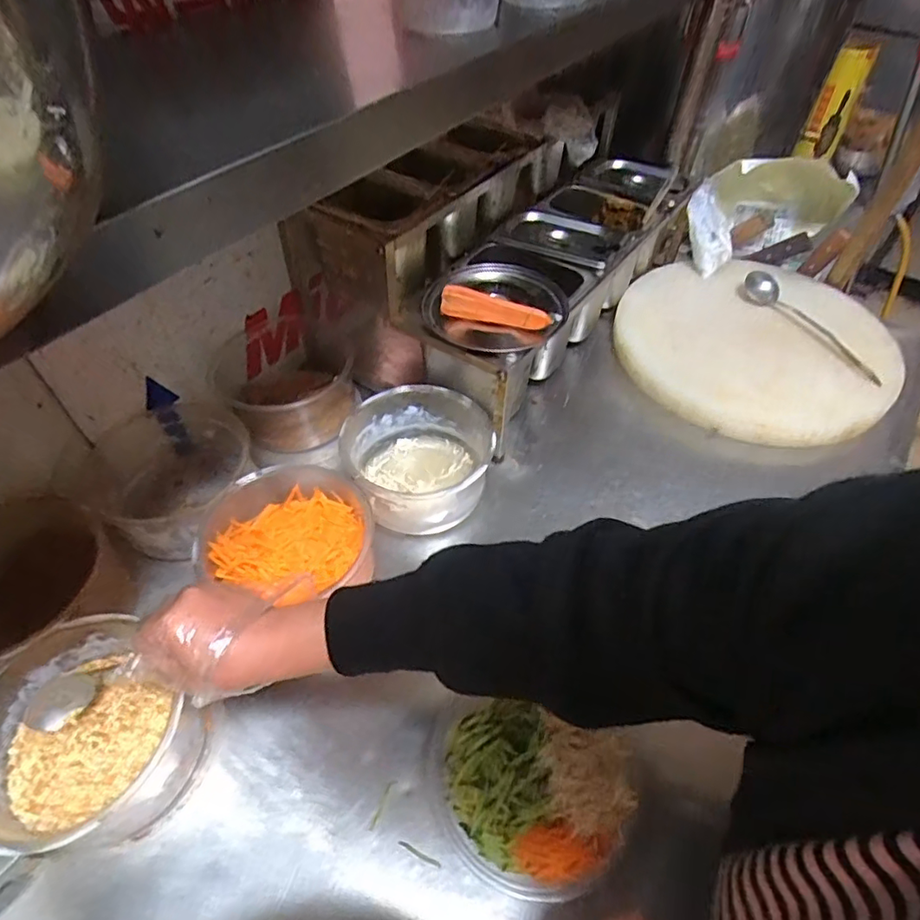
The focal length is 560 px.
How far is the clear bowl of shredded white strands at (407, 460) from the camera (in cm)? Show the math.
Endpoints: (338, 450), (494, 450)
Actual size ≈ 19.3 cm
Size in the image = 494 − 338 = 156 px
Distance = focal length × actual size / size in the image = 560 × 19.3 / 156 = 69.3 cm
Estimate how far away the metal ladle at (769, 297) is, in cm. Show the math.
Endpoints: (739, 288), (882, 382)
Actual size ≈ 26.8 cm
Size in the image = √((882 − 739)² + (382 − 288)²) = 171 px
Distance = focal length × actual size / size in the image = 560 × 26.8 / 171 = 87.8 cm
